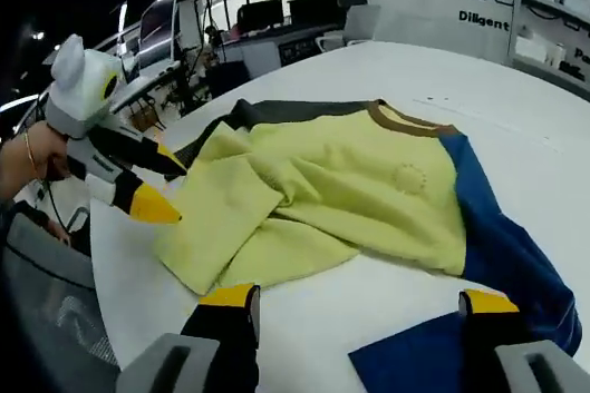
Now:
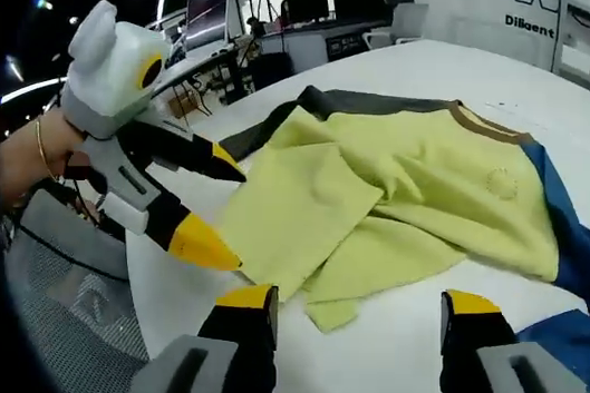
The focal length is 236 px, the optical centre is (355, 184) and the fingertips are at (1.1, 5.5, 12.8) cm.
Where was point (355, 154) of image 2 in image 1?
[261, 162]
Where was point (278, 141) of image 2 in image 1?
[204, 155]
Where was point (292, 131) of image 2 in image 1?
[216, 146]
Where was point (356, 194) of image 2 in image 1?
[259, 199]
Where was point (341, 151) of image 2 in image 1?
[250, 161]
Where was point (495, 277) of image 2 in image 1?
[392, 272]
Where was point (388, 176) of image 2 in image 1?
[286, 181]
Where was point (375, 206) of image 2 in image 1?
[275, 209]
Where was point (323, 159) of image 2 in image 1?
[237, 169]
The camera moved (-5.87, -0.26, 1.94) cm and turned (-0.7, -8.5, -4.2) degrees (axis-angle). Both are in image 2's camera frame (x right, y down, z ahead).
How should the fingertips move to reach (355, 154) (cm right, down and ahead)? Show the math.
Same point in image 1: (261, 162)
Lens distortion: too large to triangulate
Depth ≈ 21.5 cm
Right of the camera = (x - centre x) × depth / focal length = (355 - 355) × 21.5 / 236 = 0.0 cm
Down from the camera = (y - centre y) × depth / focal length = (154 - 184) × 21.5 / 236 = -2.7 cm
From the fingertips = (right, down, depth) - fingertips = (0.0, -2.7, 21.5) - (1.1, 5.5, 12.8) = (-1.1, -8.2, 8.7) cm
Between the fingers? no
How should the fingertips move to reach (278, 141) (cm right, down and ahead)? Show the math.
Same point in image 1: (204, 155)
Lens distortion: too large to triangulate
Depth ≈ 25.4 cm
Right of the camera ≈ -8.7 cm
Down from the camera ≈ -4.9 cm
From the fingertips = (right, down, depth) - fingertips = (-8.7, -4.9, 25.4) - (1.1, 5.5, 12.8) = (-9.8, -10.4, 12.6) cm
Between the fingers? no
